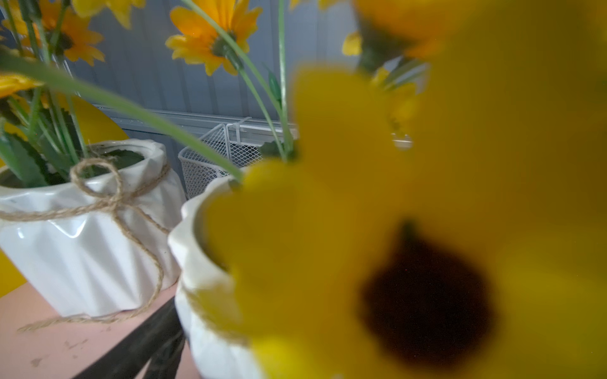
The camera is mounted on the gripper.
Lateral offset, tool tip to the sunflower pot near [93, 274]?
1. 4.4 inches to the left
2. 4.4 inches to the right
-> 1
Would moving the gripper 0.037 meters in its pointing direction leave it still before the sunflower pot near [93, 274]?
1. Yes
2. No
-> 2
